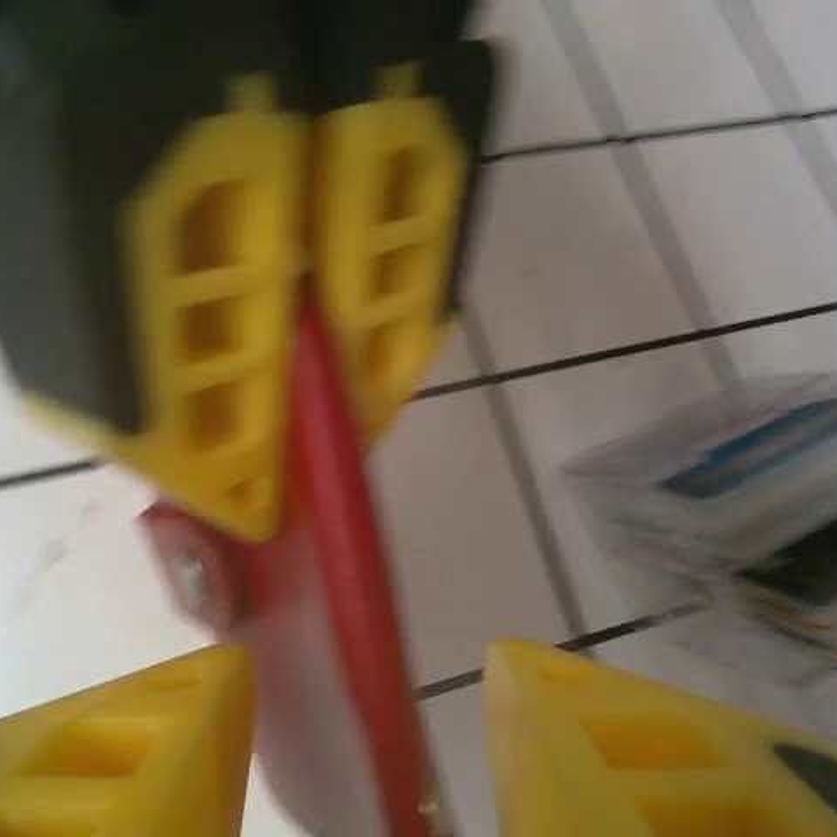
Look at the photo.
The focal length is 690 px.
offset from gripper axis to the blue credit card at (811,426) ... 15 cm to the right, 3 cm down
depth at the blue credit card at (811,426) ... 22 cm
